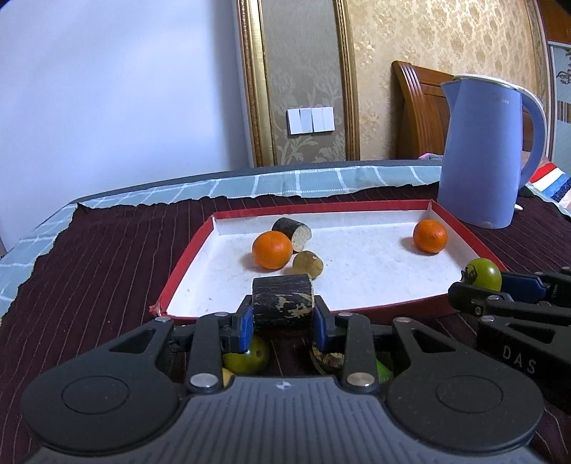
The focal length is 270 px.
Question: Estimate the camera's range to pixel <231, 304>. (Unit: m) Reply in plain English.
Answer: Seen from the camera, pixel <231, 304> lies at a depth of 0.247 m.

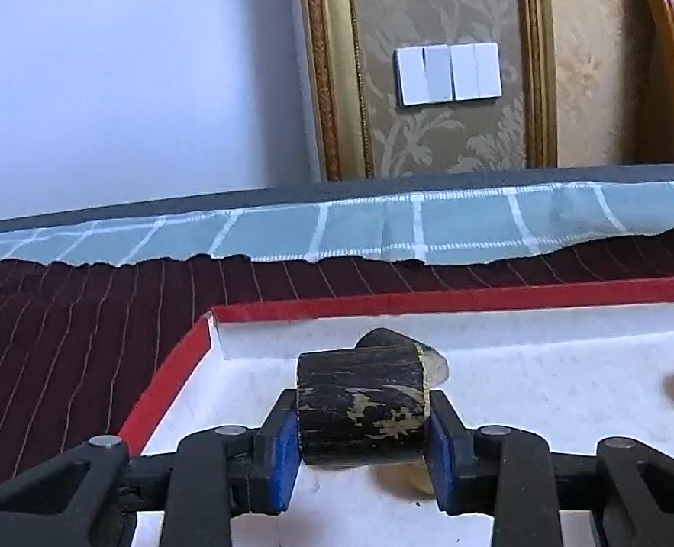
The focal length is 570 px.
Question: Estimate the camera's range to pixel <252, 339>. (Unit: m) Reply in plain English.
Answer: Seen from the camera, pixel <252, 339> lies at a depth of 0.319 m.

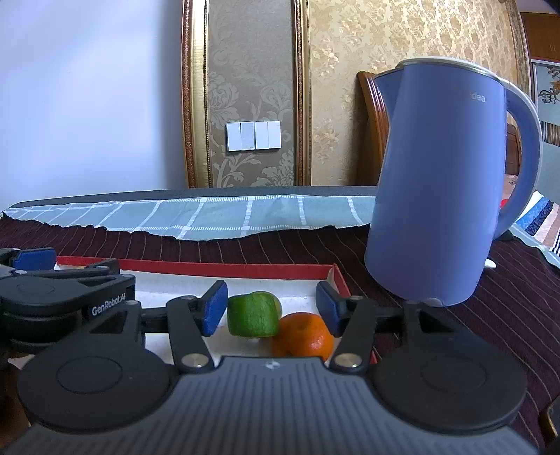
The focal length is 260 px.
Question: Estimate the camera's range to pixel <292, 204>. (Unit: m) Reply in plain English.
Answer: Seen from the camera, pixel <292, 204> lies at a depth of 0.457 m.

